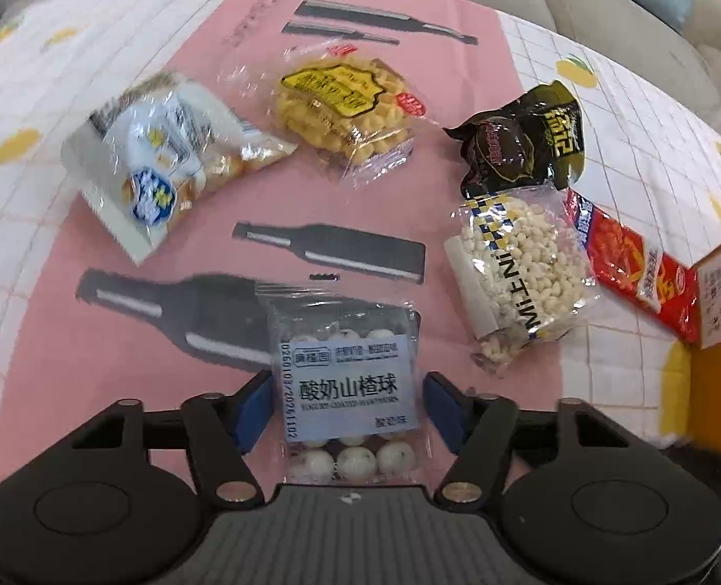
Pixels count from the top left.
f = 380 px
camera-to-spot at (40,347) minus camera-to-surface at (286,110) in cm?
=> -5.3
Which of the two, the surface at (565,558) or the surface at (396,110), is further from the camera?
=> surface at (396,110)
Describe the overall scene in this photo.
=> Several small wrapped snacks are spread out on a cloth with a pink area, dark bottle pictures and a white grid pattern with yellow fruit. A black gripper with blue pads reaches in from the bottom of the view. Part of a beige cushioned seat shows in the top right corner.
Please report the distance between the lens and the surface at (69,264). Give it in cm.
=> 16.2
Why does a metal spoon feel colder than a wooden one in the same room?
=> Metal conducts heat away from your hand faster than wood does, so it feels colder even at the same temperature.
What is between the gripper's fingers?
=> A clear packet of round white balls with a pale label printed in Chinese is between the fingers.
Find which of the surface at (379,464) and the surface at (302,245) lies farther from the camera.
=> surface at (302,245)
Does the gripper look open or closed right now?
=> The gripper is open, with its two fingers spread apart.
